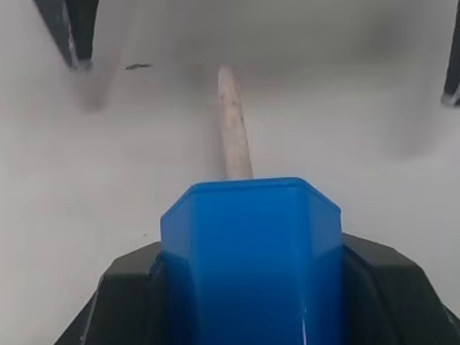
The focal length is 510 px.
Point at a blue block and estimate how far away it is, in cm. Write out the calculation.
Position in the image: (252, 247)
Opposite edges: (170, 283), (340, 275)
Span in pixels = sqrt((340 - 170)^2 + (283 - 275)^2) = 170 px
True span: about 2.8 cm
Distance from the camera = focal length * true span / span in pixels = 510 * 2.8 / 170 = 8.4 cm
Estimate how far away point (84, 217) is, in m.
0.11
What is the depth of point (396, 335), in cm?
6.5
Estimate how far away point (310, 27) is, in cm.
12.8
